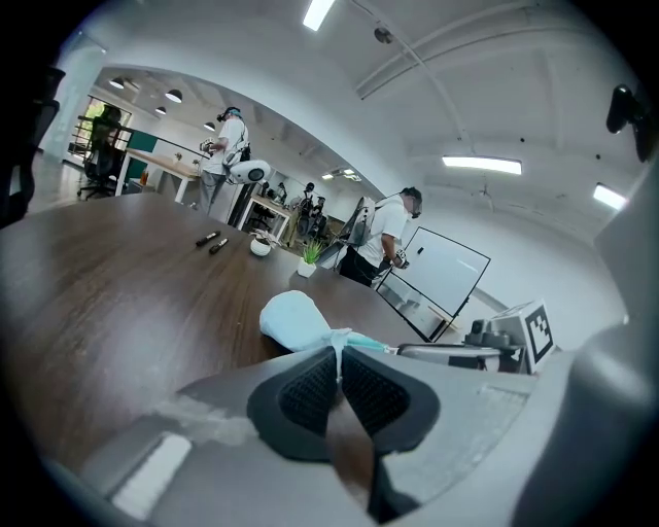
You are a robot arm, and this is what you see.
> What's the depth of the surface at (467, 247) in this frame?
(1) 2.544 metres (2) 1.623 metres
(2)
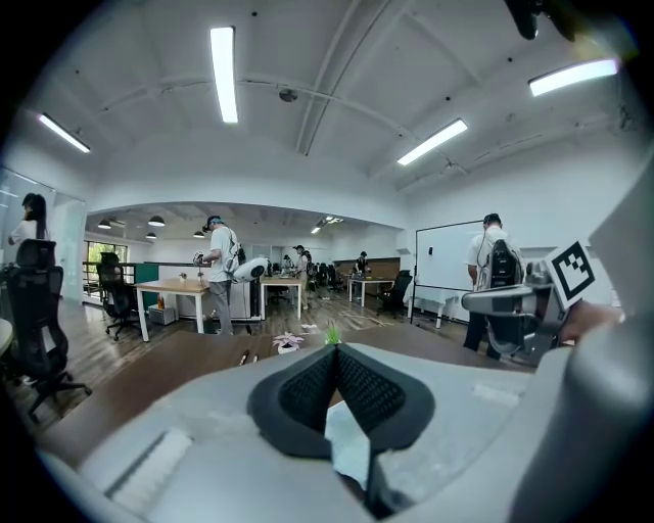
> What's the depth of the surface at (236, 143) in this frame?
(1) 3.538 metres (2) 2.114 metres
(2)
